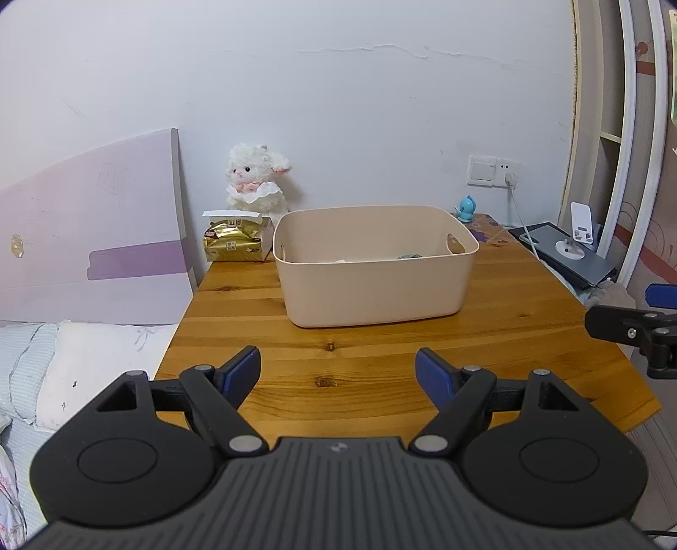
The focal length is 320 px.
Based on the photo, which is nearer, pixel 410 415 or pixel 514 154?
pixel 410 415

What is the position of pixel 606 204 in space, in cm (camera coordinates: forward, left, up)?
(81.5, -96.1, 25.5)

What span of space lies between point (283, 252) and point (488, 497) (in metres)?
0.501

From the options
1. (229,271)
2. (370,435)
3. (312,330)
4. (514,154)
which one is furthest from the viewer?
(514,154)

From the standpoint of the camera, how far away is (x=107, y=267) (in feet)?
2.421

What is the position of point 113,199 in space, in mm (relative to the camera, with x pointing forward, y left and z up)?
(677, 612, 204)

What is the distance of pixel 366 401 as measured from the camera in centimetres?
34.5

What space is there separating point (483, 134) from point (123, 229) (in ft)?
3.340

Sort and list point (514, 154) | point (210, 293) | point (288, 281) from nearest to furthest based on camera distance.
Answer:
point (288, 281), point (210, 293), point (514, 154)

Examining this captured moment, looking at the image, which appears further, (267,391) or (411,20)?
(411,20)

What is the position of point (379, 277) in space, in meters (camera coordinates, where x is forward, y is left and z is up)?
(0.396, -0.050, -0.003)

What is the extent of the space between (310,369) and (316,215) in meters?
0.276

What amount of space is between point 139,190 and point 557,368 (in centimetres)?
95.4

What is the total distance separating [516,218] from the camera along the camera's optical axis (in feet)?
2.893

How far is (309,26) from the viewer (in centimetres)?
58.0

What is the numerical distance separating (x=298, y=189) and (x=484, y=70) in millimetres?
609

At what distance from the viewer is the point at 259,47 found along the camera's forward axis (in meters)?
0.597

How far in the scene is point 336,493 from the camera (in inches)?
1.82

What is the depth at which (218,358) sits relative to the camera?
0.404 metres

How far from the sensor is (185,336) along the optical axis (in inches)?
17.41

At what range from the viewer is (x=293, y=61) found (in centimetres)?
62.6

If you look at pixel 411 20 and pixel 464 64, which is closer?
pixel 411 20

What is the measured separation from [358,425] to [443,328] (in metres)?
0.205
